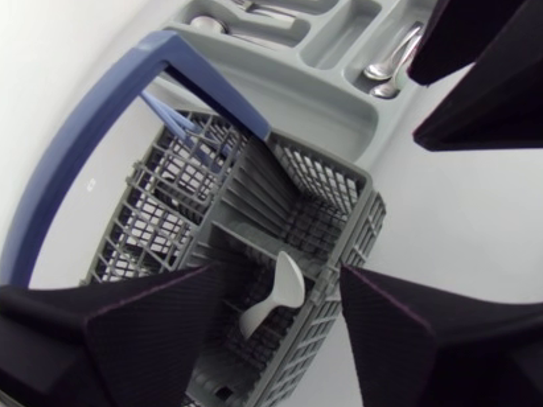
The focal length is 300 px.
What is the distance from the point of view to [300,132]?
0.965 feet

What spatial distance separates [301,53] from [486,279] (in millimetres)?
272

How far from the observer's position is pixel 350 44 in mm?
294

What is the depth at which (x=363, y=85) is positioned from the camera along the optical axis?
0.271m

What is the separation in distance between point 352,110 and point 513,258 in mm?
203

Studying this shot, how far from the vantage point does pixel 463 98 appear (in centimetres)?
6.4

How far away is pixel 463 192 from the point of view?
0.225 metres

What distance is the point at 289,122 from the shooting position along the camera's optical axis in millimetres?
302

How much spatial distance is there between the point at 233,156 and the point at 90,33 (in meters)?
0.600

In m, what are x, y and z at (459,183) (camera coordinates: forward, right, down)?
(0.229, 0.166, -0.017)

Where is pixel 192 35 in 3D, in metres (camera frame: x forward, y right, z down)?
(0.336, -0.107, -0.216)

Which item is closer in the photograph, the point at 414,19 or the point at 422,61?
the point at 422,61

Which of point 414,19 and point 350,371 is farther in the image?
point 414,19

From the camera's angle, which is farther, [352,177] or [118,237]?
[118,237]

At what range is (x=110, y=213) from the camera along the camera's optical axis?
364mm

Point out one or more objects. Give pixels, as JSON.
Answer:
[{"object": "spoon", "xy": [280, 292]}, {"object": "basket", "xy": [311, 198]}]

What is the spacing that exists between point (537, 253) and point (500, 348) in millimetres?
250

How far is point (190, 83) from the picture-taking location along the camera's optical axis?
10.9 cm
